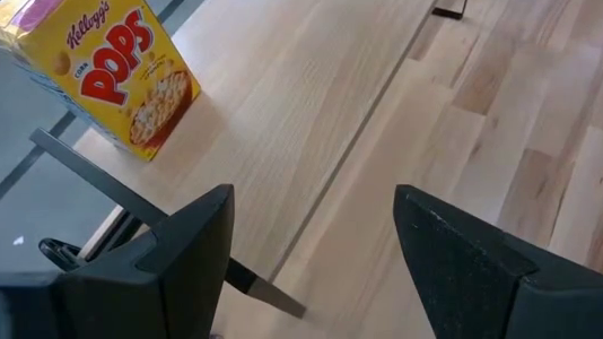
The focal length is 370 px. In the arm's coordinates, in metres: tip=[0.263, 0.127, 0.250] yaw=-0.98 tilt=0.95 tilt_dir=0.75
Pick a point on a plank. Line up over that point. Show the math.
Plank: at (585, 232)
Where the gripper would land: (361, 318)
Offset right in the picture ≈ 0.203 m
Offset up in the picture ≈ 0.062 m
Picture right, in the arm's axes = (cos(yaw), sin(yaw)) = (cos(-0.98), sin(-0.98)) = (0.557, -0.830)
Picture up, in the arm's axes = (-sin(yaw), cos(yaw)) = (0.830, 0.557)
Move = offset right × picture right + offset up × picture up = 0.203 × (0.557, -0.830) + 0.062 × (0.830, 0.557) = (0.165, -0.134) m
Goal = tip + move = (0.263, 0.127) + (0.165, -0.134) = (0.428, -0.007) m
Length of the move = √(0.165² + (-0.134)²) = 0.213 m
Lined up to begin with (within 0.02 m)? 0.213 ≥ 0.02, so no
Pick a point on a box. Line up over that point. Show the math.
Box: at (76, 26)
Where the gripper would land: (361, 318)
Offset right in the picture ≈ -0.123 m
Offset up in the picture ≈ 0.110 m
Picture right, in the arm's axes = (cos(yaw), sin(yaw)) = (cos(-0.98), sin(-0.98)) = (0.557, -0.830)
Picture up, in the arm's axes = (-sin(yaw), cos(yaw)) = (0.830, 0.557)
Move = offset right × picture right + offset up × picture up = -0.123 × (0.557, -0.830) + 0.110 × (0.830, 0.557) = (0.023, 0.163) m
Goal = tip + move = (0.263, 0.127) + (0.023, 0.163) = (0.286, 0.290) m
Length of the move = √(0.023² + 0.163²) = 0.165 m
Lined up to begin with (within 0.02 m)? 0.165 ≥ 0.02, so no
